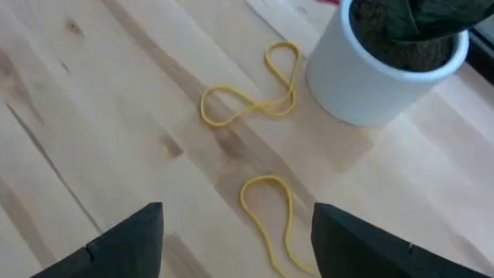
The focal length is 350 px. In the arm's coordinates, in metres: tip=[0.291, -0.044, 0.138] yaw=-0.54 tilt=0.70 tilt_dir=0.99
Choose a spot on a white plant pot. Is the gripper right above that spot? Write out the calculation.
White plant pot: pixel (383, 58)
Going straight down, the gripper lands at: (220, 257)
Offset right in the picture: about 0.111 m
Offset up in the picture: about 0.128 m
Picture right, in the arm's axes = (cos(yaw), sin(yaw)) = (cos(-0.54), sin(-0.54)) = (0.858, -0.514)
Picture up, in the arm's axes = (-sin(yaw), cos(yaw)) = (0.514, 0.858)
Move = offset right * picture right + offset up * picture up = 0.111 * (0.858, -0.514) + 0.128 * (0.514, 0.858) = (0.161, 0.053) m
Goal = tip + move = (0.291, -0.044) + (0.161, 0.053) = (0.452, 0.009) m
Length of the move = sqrt(0.161^2 + 0.053^2) = 0.169 m
Lined up (within 0.02 m)? 0.169 >= 0.02, so no
